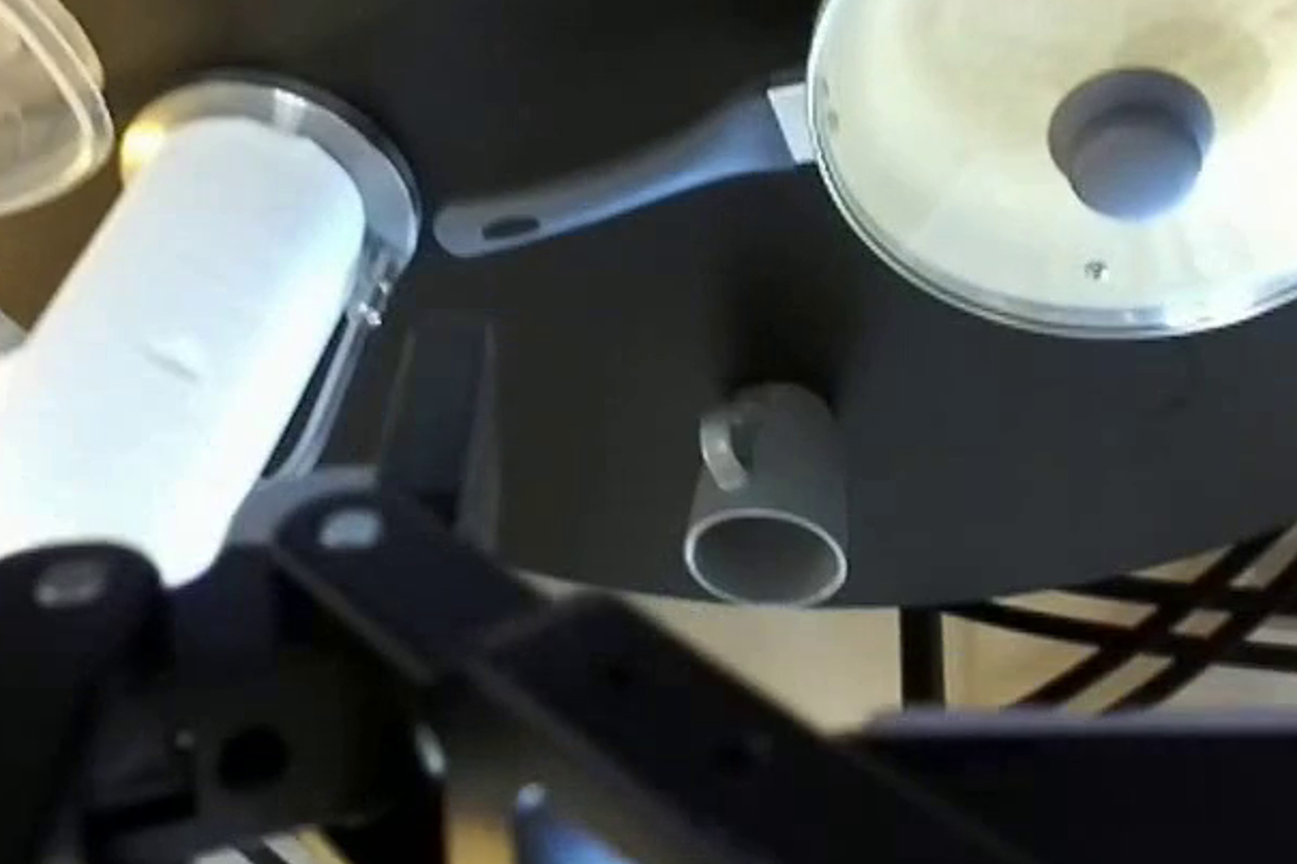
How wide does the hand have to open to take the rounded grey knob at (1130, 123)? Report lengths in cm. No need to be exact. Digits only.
6
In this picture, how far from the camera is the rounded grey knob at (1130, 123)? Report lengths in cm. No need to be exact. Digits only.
62
